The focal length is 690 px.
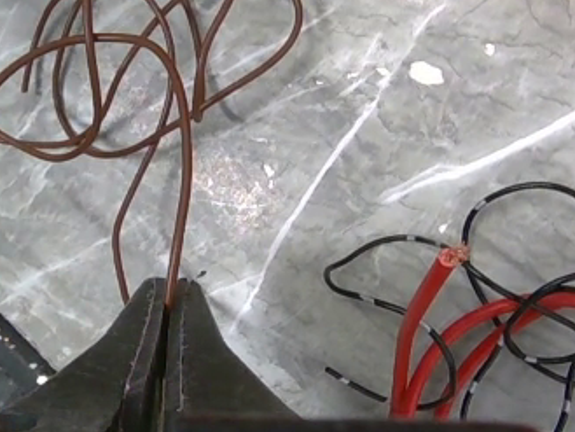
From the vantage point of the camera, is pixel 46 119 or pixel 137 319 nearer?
pixel 137 319

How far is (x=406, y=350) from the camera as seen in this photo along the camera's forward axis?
16.7 cm

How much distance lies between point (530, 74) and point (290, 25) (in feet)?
0.194

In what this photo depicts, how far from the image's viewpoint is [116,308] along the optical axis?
0.649 ft

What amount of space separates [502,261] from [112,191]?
106 millimetres

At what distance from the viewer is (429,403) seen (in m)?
0.176

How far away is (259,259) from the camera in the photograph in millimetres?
187

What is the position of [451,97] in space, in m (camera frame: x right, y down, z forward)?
(0.039, -0.029, 0.173)

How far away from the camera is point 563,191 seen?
6.31 inches

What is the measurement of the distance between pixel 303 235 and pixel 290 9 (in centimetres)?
5.9

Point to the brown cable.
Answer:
(98, 25)

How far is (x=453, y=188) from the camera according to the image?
17.5 cm

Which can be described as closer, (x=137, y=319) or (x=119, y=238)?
(x=137, y=319)

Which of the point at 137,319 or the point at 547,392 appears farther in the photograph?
the point at 547,392

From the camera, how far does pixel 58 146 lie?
0.197 metres

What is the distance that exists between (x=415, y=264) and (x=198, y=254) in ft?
0.190

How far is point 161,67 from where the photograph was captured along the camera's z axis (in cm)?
18.8

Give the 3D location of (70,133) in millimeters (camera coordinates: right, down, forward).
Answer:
(-64, -24, 196)
